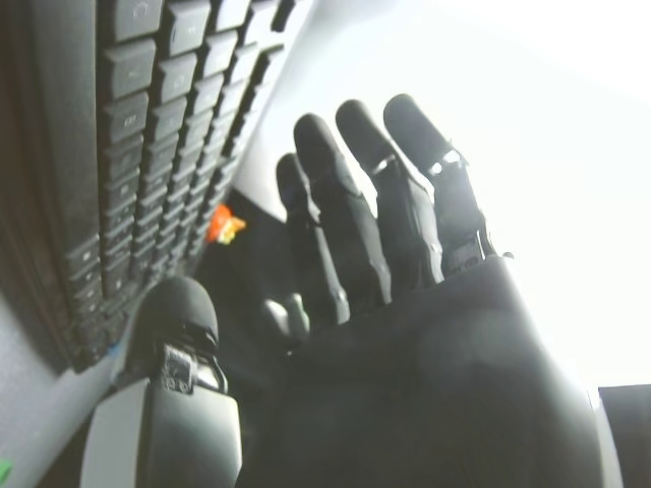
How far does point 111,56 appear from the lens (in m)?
0.088

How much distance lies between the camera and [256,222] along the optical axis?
53.6 cm
